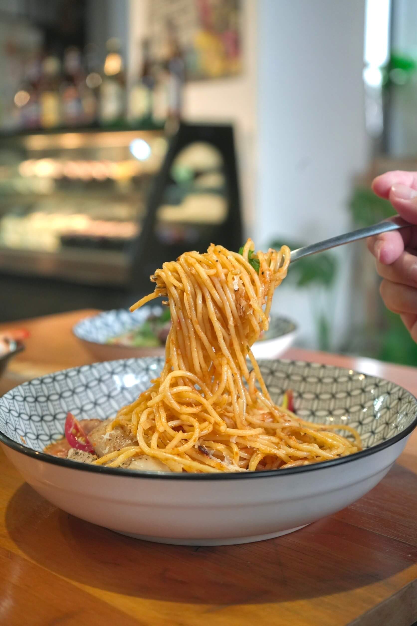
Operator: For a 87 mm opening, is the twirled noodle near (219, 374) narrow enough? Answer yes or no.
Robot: no
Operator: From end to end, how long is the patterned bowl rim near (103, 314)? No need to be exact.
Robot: It's about 186 mm long.
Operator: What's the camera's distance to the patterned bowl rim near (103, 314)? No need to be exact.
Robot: Roughly 842 mm.
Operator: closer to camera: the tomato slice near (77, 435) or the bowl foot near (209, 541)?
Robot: I'd say the bowl foot.
